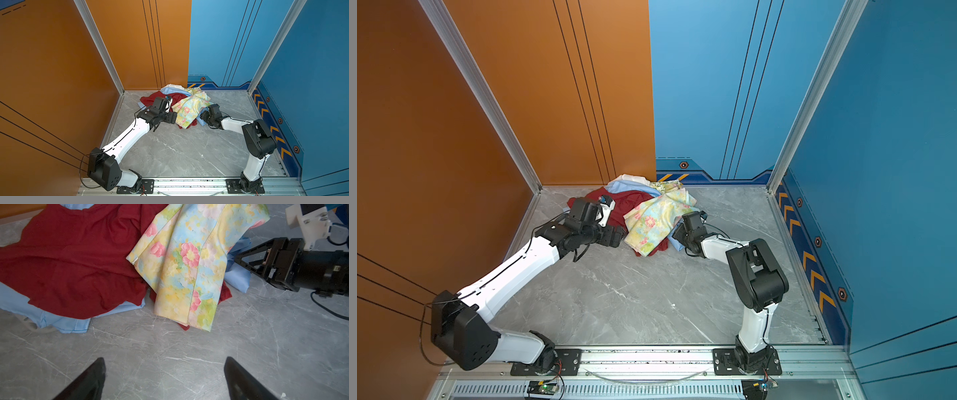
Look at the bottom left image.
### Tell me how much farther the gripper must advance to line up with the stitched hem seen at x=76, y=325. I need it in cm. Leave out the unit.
13.9

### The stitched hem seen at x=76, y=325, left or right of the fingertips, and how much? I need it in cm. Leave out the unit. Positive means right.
-17.1

